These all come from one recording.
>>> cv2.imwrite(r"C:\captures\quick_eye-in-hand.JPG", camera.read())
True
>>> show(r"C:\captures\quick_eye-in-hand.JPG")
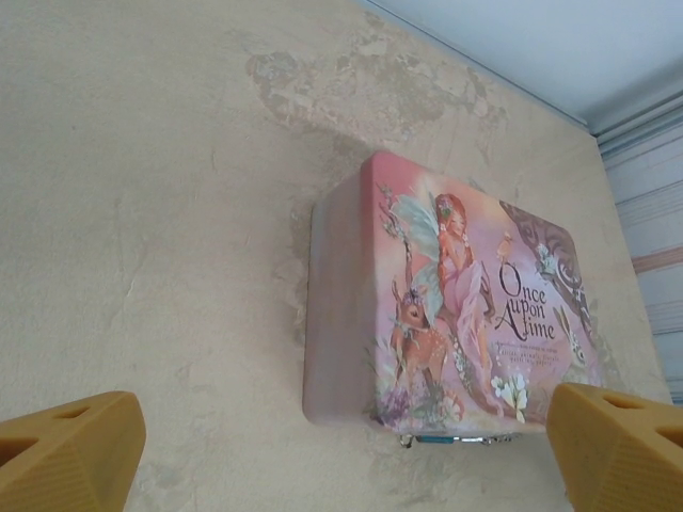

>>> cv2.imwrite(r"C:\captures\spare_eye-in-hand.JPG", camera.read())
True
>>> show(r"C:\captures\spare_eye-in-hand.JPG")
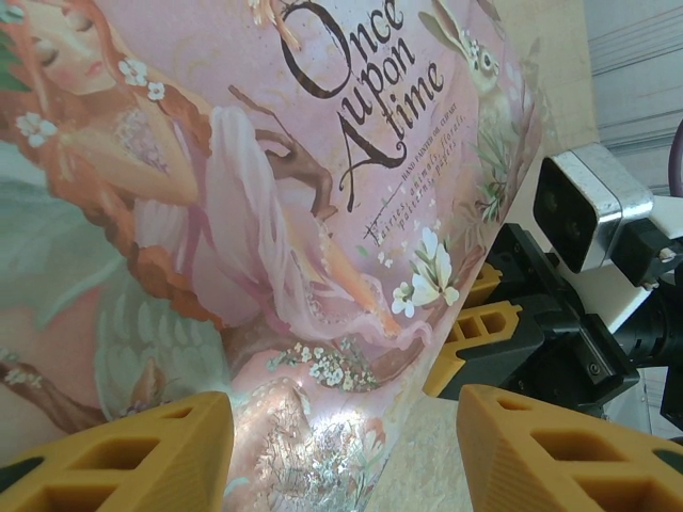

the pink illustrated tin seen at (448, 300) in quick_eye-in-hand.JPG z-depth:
28 centimeters
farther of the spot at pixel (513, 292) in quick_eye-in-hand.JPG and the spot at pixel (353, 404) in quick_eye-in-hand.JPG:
the spot at pixel (513, 292) in quick_eye-in-hand.JPG
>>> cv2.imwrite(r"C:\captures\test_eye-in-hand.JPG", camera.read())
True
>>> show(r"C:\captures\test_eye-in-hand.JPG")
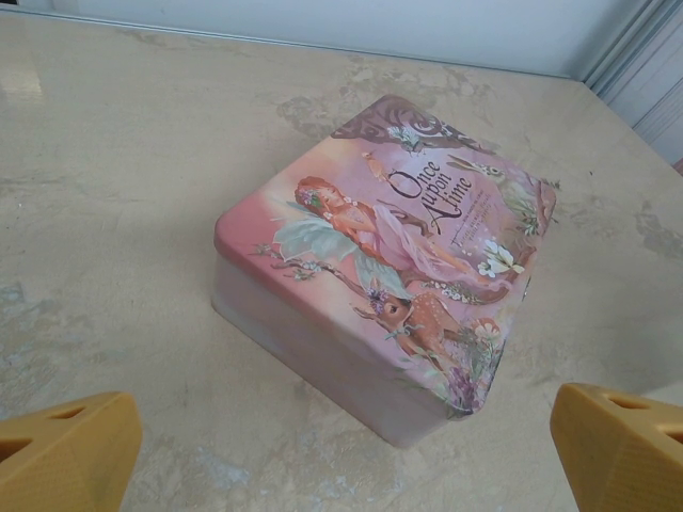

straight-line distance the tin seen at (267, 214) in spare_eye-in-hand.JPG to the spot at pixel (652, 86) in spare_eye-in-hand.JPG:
65 centimeters
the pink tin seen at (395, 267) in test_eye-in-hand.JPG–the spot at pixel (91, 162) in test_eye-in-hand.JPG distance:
27 centimeters
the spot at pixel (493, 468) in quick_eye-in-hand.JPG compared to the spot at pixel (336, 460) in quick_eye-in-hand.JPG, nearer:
the spot at pixel (336, 460) in quick_eye-in-hand.JPG
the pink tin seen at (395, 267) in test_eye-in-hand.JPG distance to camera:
26 centimeters
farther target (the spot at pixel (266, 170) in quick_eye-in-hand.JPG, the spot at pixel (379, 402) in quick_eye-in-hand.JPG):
the spot at pixel (266, 170) in quick_eye-in-hand.JPG
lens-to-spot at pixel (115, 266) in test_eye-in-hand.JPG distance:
30 centimeters
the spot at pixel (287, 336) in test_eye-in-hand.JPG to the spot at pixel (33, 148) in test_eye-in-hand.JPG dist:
27 centimeters
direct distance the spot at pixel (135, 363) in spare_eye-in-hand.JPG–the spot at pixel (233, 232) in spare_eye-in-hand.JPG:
4 centimeters
